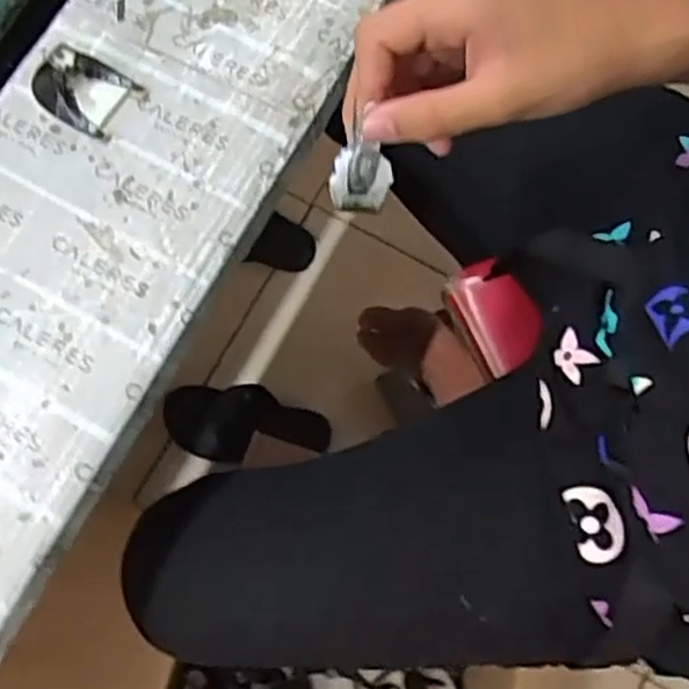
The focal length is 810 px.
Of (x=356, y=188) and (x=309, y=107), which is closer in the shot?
(x=356, y=188)

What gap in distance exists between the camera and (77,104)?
51.8cm

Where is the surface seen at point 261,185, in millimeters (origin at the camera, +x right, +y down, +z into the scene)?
(-55, -108, 526)

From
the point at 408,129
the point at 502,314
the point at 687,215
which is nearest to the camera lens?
the point at 408,129

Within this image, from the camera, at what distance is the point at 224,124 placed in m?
0.526

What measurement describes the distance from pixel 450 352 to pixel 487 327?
0.288m

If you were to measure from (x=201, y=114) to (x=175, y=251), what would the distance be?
97 mm

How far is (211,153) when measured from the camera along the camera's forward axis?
0.524 m

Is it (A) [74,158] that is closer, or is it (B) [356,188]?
(B) [356,188]

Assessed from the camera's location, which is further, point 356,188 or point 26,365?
point 26,365

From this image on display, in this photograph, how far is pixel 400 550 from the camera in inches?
22.06

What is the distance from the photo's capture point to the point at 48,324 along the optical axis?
50.2 centimetres

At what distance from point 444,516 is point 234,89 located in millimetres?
321

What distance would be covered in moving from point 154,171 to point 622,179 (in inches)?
11.75

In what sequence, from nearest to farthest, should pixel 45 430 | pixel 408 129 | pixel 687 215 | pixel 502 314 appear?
pixel 408 129 → pixel 687 215 → pixel 45 430 → pixel 502 314

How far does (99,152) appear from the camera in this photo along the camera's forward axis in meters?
0.523

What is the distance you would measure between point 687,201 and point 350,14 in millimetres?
261

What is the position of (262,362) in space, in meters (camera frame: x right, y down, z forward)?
(-0.137, 0.022, 1.355)

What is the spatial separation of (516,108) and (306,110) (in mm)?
224

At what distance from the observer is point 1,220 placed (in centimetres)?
51.2

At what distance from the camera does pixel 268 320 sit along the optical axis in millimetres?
1362

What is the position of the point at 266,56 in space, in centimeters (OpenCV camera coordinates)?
(-5.5, -20.1, 53.8)

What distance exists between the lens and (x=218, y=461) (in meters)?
1.296
